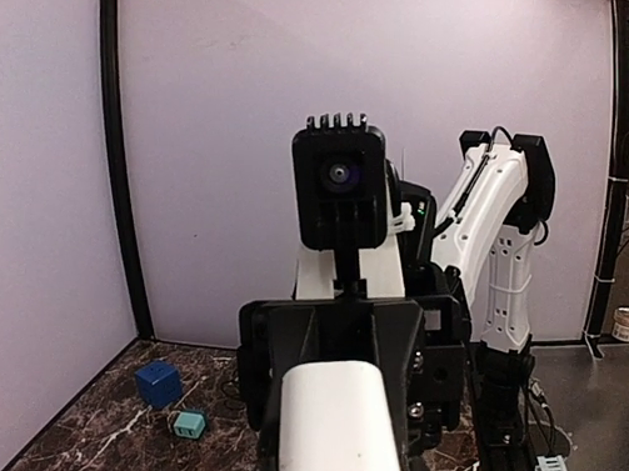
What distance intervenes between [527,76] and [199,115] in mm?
627

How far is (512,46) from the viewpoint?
25.80 inches

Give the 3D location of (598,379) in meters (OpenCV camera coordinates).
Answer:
(0.531, 0.267, 0.650)

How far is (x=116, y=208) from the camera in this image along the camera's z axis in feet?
2.927

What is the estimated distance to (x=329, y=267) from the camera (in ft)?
0.644

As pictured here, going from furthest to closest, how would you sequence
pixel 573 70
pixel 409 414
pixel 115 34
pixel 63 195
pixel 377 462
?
pixel 115 34 > pixel 63 195 > pixel 573 70 > pixel 409 414 > pixel 377 462

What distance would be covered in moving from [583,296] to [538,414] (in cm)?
29.9

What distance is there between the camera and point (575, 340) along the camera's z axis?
780 mm

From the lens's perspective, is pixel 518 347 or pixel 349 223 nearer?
pixel 349 223

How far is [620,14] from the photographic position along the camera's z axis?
56.8cm

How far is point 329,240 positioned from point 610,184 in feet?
2.476

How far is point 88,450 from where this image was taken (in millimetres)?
560

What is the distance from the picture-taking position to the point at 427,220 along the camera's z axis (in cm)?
27.3

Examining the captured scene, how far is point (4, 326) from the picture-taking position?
22.46 inches

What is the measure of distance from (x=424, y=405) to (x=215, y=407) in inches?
23.76

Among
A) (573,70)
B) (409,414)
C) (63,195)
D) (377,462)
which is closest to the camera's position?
(377,462)

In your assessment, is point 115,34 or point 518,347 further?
point 115,34

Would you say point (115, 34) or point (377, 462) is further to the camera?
point (115, 34)

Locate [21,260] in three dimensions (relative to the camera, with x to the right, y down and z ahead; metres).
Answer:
(-0.504, 0.038, 0.621)

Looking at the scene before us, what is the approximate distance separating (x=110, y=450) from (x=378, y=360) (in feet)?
2.048

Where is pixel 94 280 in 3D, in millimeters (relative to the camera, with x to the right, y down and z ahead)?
(-463, 91, 819)

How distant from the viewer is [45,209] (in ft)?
2.226

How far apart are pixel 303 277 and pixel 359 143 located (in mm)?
73
